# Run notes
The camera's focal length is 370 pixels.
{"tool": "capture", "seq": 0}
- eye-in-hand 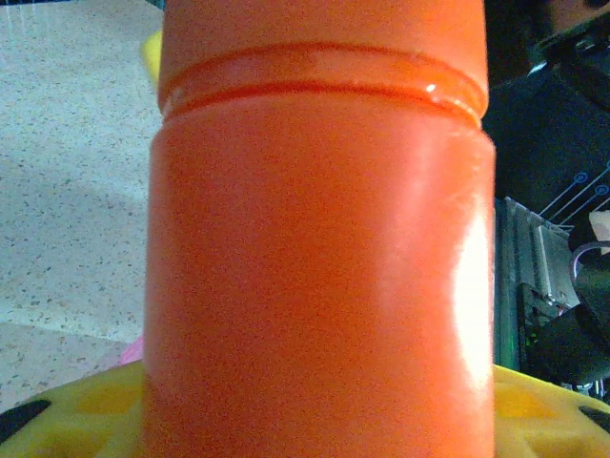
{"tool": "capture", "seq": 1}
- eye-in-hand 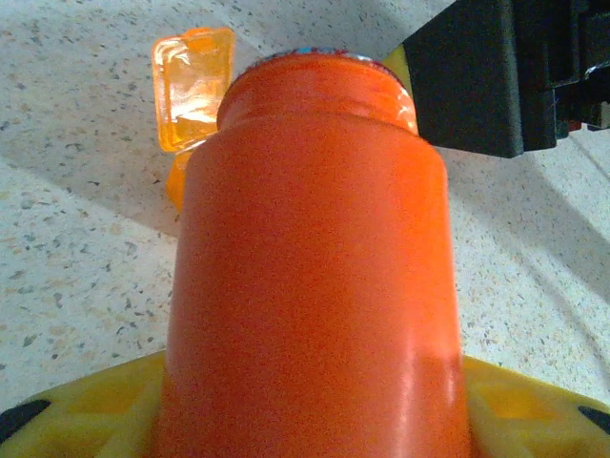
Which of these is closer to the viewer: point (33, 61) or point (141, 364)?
Point (141, 364).
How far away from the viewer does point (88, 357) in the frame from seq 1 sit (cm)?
11.6 cm.
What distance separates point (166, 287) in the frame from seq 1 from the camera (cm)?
13.4 cm.
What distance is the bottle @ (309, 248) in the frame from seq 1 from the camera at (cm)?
5.1 cm.
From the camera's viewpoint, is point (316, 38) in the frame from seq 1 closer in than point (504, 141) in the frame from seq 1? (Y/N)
N.
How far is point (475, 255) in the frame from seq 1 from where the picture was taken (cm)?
22.7 cm.
